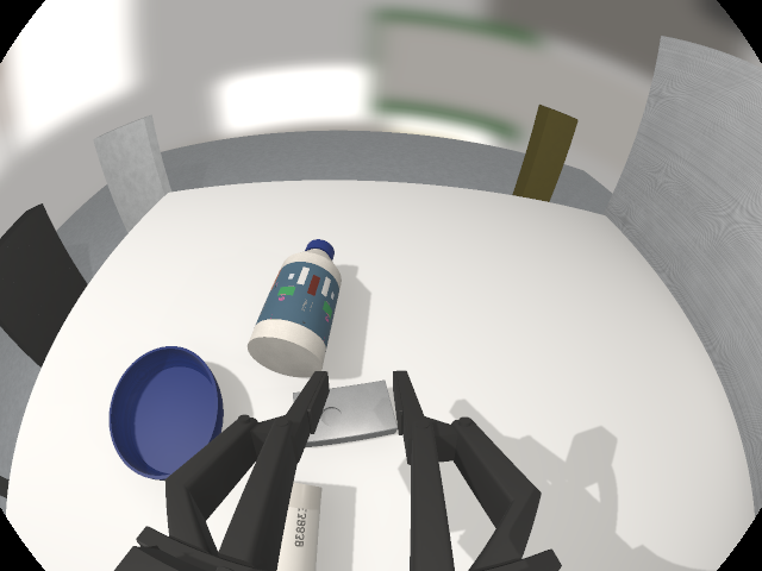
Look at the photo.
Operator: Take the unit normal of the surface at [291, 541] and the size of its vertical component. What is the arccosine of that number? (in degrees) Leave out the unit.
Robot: 28
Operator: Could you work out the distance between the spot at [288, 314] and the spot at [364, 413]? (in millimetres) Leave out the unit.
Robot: 86
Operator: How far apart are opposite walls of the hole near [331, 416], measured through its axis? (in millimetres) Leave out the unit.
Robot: 15
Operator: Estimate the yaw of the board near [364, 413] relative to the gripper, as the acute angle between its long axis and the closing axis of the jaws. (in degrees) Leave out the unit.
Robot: 12
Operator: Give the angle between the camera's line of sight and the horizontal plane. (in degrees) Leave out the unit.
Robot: 45
